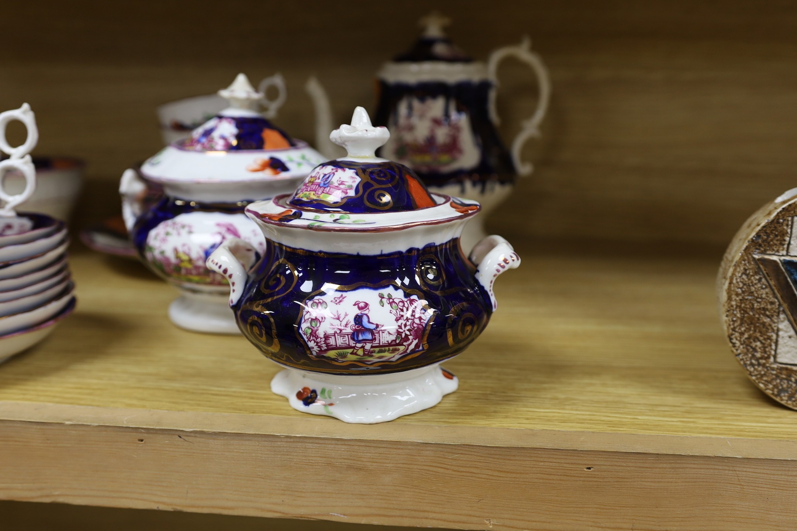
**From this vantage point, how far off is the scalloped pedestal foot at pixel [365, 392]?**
61.1 centimeters.

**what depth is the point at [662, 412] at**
62.1 centimeters.

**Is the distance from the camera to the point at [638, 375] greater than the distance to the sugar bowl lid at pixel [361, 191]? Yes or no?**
Yes.

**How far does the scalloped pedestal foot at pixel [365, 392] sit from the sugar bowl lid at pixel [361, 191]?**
11.8 centimeters.

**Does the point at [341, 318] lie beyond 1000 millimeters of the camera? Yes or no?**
No.

